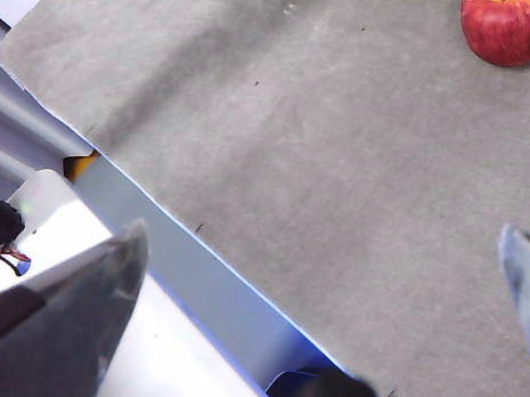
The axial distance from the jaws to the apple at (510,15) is 26.9 centimeters.
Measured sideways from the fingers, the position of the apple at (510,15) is 13.4 centimeters right.
